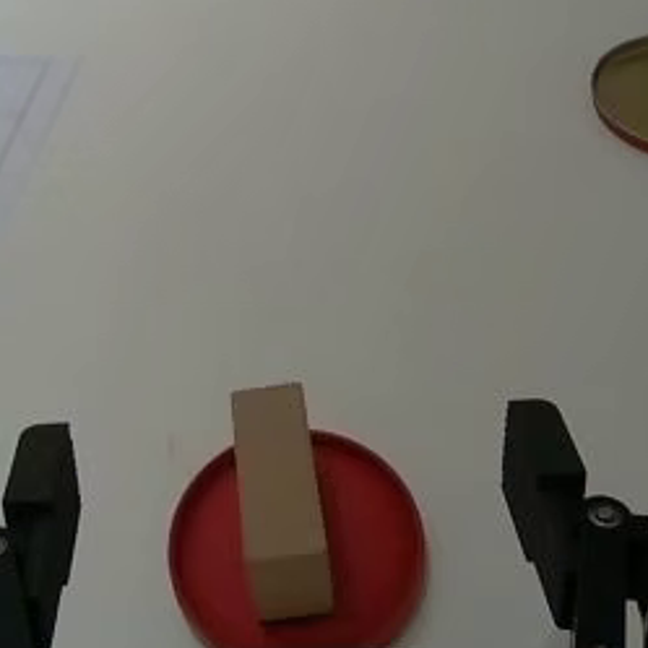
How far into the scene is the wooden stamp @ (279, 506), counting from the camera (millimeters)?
Depth: 233 millimeters.

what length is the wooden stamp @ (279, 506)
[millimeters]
54 millimeters.

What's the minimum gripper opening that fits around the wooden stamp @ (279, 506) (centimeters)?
1.8 centimeters, roughly.

